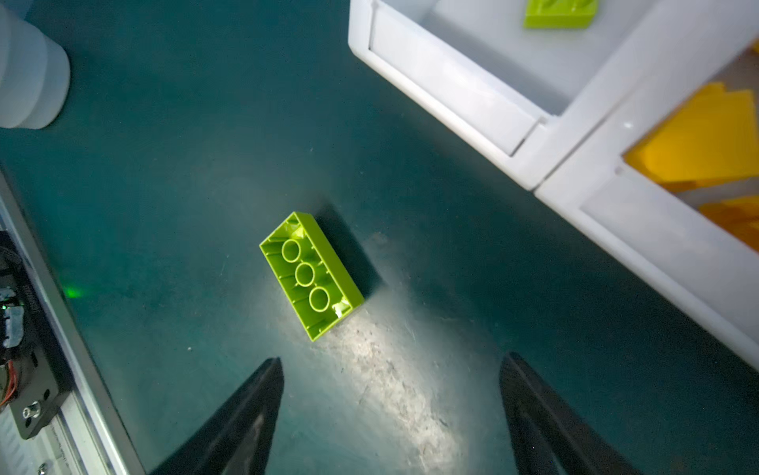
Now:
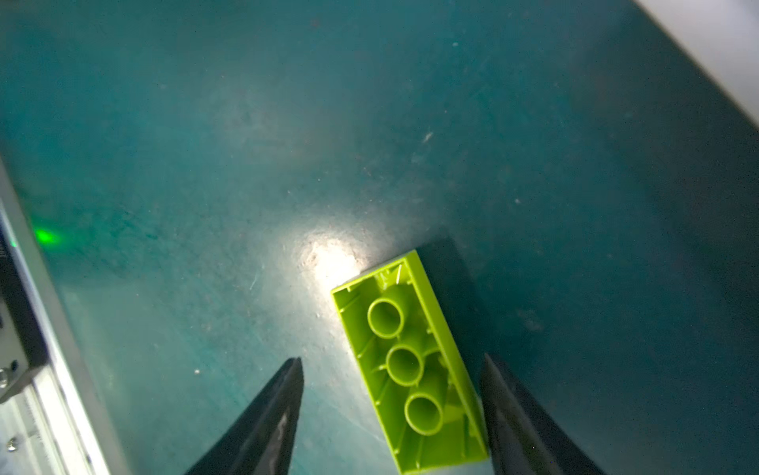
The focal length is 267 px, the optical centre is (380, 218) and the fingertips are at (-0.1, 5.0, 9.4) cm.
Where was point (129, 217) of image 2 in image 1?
[136, 251]
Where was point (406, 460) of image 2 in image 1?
[312, 330]
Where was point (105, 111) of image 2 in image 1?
[116, 186]
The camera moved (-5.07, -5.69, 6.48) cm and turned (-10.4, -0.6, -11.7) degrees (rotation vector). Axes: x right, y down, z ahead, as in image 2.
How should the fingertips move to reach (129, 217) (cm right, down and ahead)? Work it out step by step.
In image 1: (136, 251)
Lens distortion: small
Corrected for the turn = (136, 251) rotated by (10.4, 0.6, 11.7) degrees = (142, 153)
Disparity in y = 153 − 217 = -64 px
Pixels from centre = 153 − 218 = -65 px
Depth = (focal length × move down − pixels from centre × move ahead) / disparity = (267 × (-5.69) − (-65) × 6.48) / (-64) = (-1519.23 − (-421.2)) / (-64) = -1098.03 / (-64) = 17.2 cm
Right of the camera = (x − centre x) × depth / focal length = (129 − 380) × 17.2 / 267 = -16.2 cm
Down from the camera = (y − centre y) × depth / focal length = (217 − 218) × 17.2 / 267 = -0.1 cm
From the fingertips = (right, down, depth) − fingertips = (-16.2, -0.1, 17.2) − (-0.1, 5.0, 9.4) = (-16.1, -5.1, 7.8) cm
Would closing now pinch that exact spot? no
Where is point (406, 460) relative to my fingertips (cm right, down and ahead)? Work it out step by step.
In image 1: (312, 330)
Lens distortion: small
Corrected for the turn = (312, 330) rotated by (10.4, 0.6, 11.7) degrees = (303, 262)
Disparity in y = 262 − 460 = -198 px
Pixels from centre = 262 − 218 = 44 px
Depth = (focal length × move down − pixels from centre × move ahead) / disparity = (267 × (-5.69) − 44 × 6.48) / (-198) = (-1519.23 − 285.12) / (-198) = -1804.35 / (-198) = 9.1 cm
Right of the camera ≈ 0.9 cm
Down from the camera ≈ 7.7 cm
From the fingertips = (right, down, depth) − fingertips = (0.9, 7.7, 9.1) − (-0.1, 5.0, 9.4) = (1.0, 2.7, -0.3) cm
Would closing now pinch that exact spot? no
